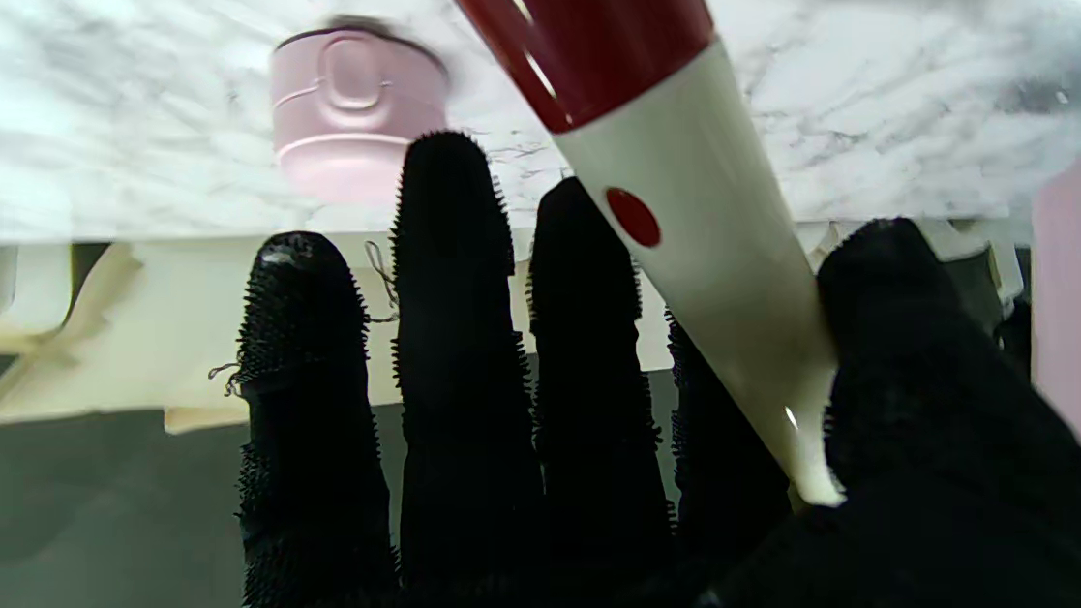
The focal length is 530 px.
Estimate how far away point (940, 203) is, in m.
0.586
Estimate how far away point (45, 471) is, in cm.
41.8
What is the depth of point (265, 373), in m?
0.085
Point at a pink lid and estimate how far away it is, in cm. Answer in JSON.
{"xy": [360, 83], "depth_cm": 17.7}
